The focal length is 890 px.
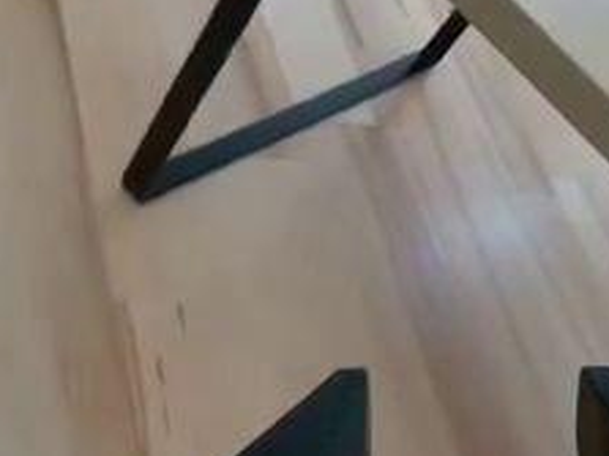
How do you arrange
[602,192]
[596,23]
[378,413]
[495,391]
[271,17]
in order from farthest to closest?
[602,192], [271,17], [495,391], [378,413], [596,23]

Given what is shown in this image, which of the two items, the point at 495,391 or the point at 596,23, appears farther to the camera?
the point at 495,391

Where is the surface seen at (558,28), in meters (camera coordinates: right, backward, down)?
(0.061, -0.206, -0.047)

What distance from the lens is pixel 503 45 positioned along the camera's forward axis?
0.21 metres

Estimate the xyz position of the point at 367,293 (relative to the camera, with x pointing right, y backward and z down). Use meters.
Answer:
(0.024, -0.333, 0.025)

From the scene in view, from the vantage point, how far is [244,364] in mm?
290

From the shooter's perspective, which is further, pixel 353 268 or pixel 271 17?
pixel 271 17

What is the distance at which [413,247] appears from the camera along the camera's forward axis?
0.36 m

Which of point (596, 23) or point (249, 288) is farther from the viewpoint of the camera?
point (249, 288)

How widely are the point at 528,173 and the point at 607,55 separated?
0.22 m

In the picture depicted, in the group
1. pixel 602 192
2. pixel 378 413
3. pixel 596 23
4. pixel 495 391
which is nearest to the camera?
pixel 596 23

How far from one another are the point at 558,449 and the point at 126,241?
0.18 m

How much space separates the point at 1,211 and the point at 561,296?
0.767 feet

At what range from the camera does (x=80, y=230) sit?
0.965 ft

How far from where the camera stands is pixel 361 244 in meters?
0.35

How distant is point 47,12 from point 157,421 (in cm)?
17.1

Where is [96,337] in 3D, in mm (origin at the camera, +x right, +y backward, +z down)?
(-61, -273, 33)

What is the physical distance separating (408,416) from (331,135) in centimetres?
13.2

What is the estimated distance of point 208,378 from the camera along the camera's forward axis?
282 millimetres

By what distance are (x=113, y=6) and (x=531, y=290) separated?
0.690 feet

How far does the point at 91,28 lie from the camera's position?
1.166 feet

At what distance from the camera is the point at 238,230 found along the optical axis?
32.5 centimetres

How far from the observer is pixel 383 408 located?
0.999ft
